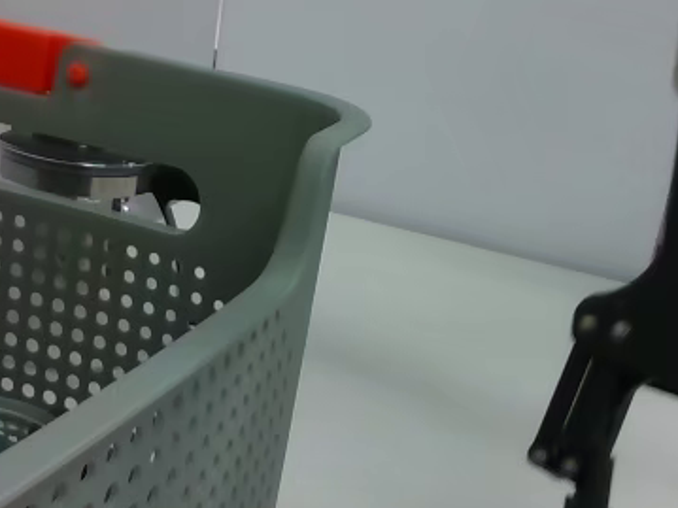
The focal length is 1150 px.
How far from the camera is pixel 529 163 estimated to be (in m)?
0.908

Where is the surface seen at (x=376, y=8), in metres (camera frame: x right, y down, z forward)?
(0.029, -0.194, 0.917)

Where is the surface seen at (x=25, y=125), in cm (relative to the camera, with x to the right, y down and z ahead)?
(-11.9, -4.9, 43.6)

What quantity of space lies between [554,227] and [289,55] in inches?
10.07

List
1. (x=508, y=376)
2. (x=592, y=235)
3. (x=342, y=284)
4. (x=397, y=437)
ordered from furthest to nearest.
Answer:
(x=592, y=235)
(x=342, y=284)
(x=508, y=376)
(x=397, y=437)

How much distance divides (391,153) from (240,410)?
63.7cm

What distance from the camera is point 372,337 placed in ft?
2.304

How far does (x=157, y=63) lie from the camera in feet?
1.357

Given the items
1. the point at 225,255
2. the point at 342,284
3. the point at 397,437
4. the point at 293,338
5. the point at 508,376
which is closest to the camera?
the point at 293,338

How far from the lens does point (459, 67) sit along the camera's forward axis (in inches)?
35.72

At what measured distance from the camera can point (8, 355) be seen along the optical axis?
0.462 m

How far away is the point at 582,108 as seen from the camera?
885mm

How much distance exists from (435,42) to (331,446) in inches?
17.41

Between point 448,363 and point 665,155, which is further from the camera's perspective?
point 665,155

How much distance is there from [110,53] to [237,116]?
56 millimetres

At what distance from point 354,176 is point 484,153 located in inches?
4.36

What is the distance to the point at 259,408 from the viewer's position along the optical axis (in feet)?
1.117

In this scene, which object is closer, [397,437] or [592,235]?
[397,437]

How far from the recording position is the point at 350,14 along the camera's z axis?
0.925 m

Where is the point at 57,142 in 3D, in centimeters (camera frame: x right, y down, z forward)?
(-14.2, -5.6, 58.0)

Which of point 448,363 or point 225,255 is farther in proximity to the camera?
point 448,363

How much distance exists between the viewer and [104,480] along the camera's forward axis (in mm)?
243

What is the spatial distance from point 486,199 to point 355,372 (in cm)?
31.8
